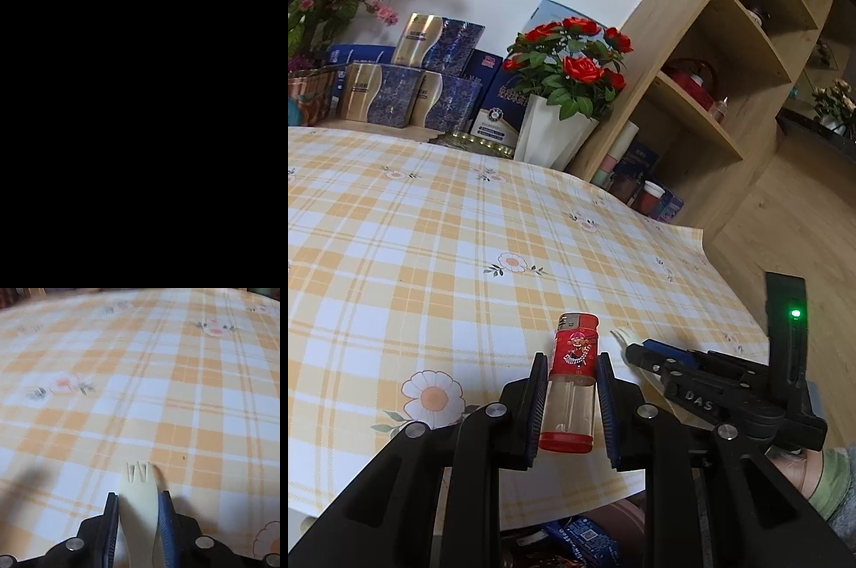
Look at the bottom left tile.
In this photo, of the fork near (141, 541) and the tablecloth near (213, 398), the one closer to the camera is the fork.
Seen from the camera, of the spot at pixel (82, 491) and the spot at pixel (39, 382) the further one is the spot at pixel (39, 382).
The camera is separated from the spot at pixel (235, 465) by 14.7 cm.
Measured from the camera, the spot at pixel (16, 319) is 41.7 cm away.
Along the viewing axis, the spot at pixel (43, 349) lies beyond the spot at pixel (15, 543) by 16.7 cm.
Relative to the camera, the spot at pixel (248, 329) sits at a depth of 29.7 cm.
